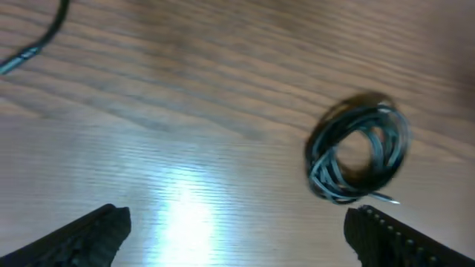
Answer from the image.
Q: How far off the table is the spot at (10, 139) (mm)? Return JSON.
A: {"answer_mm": 0}
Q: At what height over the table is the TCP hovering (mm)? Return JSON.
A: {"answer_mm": 123}
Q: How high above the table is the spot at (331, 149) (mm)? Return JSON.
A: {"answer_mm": 16}
